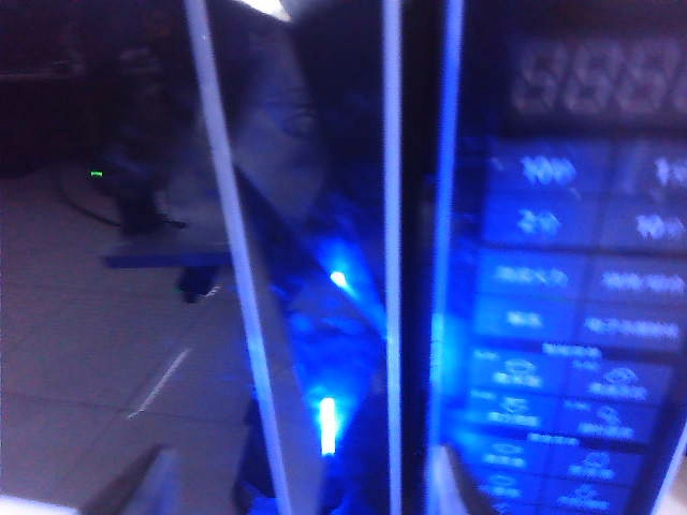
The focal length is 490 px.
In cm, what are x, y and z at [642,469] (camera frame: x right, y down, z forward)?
(9.3, 6.8, 15.5)

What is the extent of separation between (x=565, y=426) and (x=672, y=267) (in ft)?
0.20

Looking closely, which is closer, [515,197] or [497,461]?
[515,197]

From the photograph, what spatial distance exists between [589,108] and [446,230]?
0.145ft

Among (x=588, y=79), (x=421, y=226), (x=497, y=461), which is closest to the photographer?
(x=588, y=79)

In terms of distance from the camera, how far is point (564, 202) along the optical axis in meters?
0.12

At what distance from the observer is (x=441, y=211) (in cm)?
13.0

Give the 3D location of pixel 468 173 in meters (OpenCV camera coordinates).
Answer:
(0.030, -0.021, 0.123)

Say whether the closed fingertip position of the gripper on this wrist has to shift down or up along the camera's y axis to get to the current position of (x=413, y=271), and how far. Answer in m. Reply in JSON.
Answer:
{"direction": "up", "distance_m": 0.032}

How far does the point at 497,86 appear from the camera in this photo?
0.11 meters

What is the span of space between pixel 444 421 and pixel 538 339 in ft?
0.15

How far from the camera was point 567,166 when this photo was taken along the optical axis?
0.12m

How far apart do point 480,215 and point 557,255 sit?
0.074 ft

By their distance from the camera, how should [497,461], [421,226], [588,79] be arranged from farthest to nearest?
[497,461]
[421,226]
[588,79]

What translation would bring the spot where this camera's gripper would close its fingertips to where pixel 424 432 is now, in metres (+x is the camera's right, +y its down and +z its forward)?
(0.035, 0.025, 0.075)

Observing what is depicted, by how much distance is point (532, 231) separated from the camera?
0.414ft

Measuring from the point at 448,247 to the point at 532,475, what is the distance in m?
0.09

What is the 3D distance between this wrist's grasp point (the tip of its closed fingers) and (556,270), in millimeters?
80

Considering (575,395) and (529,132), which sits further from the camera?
(575,395)

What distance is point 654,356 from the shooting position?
0.14 m

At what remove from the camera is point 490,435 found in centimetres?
16.4

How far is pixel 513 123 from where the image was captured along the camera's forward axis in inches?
4.53

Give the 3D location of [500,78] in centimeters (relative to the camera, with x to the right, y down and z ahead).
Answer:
(3.4, -4.0, 11.1)

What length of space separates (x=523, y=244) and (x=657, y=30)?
55 millimetres

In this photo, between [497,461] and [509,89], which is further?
[497,461]

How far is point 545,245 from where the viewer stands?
12.7 cm
